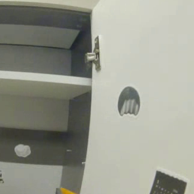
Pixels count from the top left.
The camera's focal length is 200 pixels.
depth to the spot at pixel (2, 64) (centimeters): 54
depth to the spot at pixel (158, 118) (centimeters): 16
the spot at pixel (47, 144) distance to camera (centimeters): 55
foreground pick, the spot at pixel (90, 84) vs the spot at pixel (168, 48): spot at pixel (168, 48)
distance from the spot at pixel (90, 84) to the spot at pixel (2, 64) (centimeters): 34
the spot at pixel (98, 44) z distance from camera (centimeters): 30
